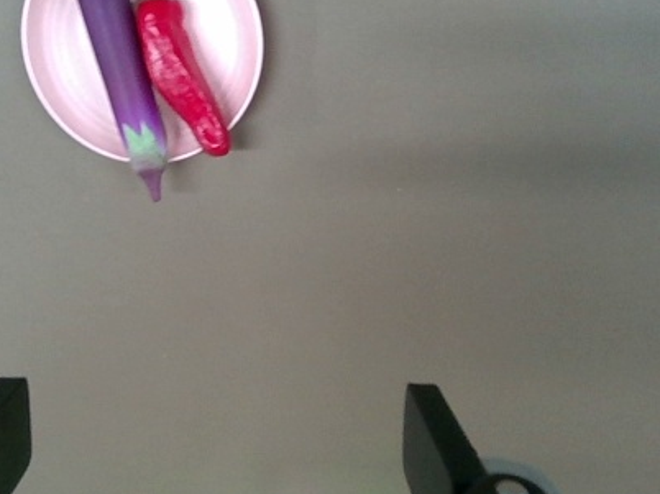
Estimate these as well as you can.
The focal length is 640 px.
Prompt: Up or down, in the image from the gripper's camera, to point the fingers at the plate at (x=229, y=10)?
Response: up

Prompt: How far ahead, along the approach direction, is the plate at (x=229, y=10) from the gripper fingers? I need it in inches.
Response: 14.3 inches

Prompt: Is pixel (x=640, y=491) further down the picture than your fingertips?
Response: yes

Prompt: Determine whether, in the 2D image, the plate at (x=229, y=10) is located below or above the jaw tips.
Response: above

